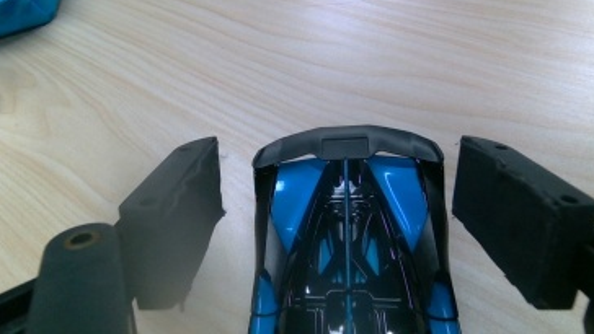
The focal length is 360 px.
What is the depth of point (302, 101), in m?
0.191
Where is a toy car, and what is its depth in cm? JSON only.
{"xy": [353, 277], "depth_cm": 10.4}
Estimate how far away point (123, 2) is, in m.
0.282
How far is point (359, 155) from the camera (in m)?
0.127
